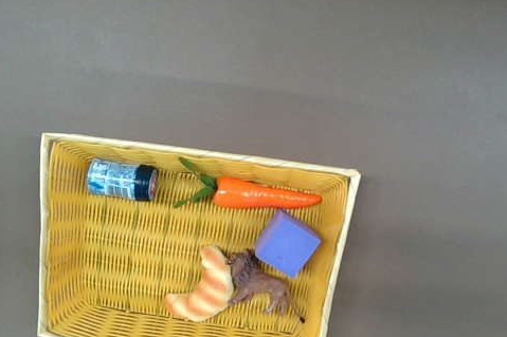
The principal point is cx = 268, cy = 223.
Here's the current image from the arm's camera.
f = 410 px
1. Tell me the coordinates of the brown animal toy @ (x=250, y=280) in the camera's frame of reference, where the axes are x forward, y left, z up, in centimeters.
(57.1, 2.5, -7.9)
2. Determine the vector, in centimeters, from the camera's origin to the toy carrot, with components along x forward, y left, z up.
(53.5, 4.8, 4.0)
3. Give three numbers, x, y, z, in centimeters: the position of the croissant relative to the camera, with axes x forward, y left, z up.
(57.3, 9.8, -11.5)
